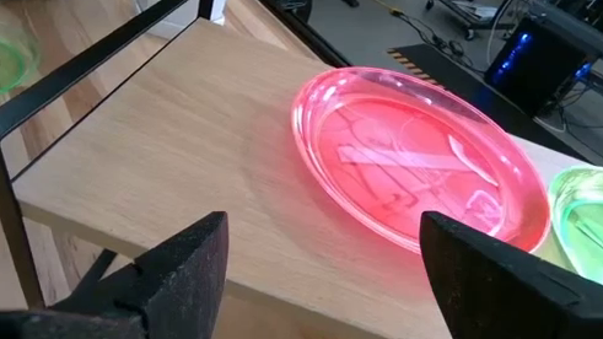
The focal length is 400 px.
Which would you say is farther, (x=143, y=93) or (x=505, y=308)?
(x=143, y=93)

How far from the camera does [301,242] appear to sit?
0.181 meters

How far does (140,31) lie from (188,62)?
53 millimetres

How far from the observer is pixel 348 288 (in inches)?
6.75

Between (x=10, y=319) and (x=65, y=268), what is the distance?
0.985 ft

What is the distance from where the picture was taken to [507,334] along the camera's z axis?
0.073 metres

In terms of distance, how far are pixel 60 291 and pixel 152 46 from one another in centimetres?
34.8

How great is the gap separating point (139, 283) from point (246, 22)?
62.5cm

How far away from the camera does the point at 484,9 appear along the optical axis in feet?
12.292

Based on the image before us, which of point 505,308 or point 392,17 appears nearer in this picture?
point 505,308

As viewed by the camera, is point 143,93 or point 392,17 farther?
point 392,17

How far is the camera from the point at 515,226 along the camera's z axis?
0.713ft

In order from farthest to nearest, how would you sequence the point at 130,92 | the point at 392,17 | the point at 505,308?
the point at 392,17, the point at 130,92, the point at 505,308

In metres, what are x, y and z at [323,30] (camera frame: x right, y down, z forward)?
(0.157, -0.988, 2.807)

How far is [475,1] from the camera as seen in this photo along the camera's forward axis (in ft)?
12.698

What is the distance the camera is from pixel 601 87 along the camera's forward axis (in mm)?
2927

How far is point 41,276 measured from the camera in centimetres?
28.0

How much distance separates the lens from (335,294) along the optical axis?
167 mm

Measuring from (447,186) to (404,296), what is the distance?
81mm

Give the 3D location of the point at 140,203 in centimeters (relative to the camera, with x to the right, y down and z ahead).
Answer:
(-6.9, 1.5, 17.1)

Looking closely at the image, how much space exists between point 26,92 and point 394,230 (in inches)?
6.57

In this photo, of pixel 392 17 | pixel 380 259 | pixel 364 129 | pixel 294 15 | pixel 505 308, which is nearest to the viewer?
pixel 505 308

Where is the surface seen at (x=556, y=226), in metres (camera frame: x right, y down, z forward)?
(0.140, 0.031, 0.222)
